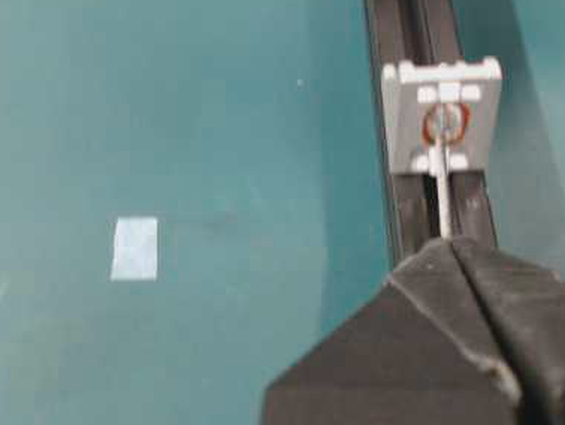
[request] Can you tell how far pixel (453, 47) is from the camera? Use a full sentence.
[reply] The range from the camera to pixel (453, 47) is 224 millimetres.
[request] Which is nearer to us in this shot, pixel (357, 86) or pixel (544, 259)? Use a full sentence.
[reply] Between pixel (357, 86) and pixel (544, 259), the one closer to the camera is pixel (544, 259).
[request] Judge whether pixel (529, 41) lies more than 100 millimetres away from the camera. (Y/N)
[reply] Y.
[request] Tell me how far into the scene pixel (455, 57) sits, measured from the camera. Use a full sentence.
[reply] Pixel (455, 57) is at a depth of 222 millimetres.
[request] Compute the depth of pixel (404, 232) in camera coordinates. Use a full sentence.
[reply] The camera is separated from pixel (404, 232) by 193 millimetres.
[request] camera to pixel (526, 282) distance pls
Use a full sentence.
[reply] The estimated depth of pixel (526, 282) from the camera is 120 millimetres.
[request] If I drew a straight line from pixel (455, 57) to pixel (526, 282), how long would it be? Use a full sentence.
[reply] The vector from pixel (455, 57) to pixel (526, 282) has a length of 111 millimetres.
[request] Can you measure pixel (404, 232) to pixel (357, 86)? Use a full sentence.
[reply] Pixel (404, 232) and pixel (357, 86) sit about 86 millimetres from each other.
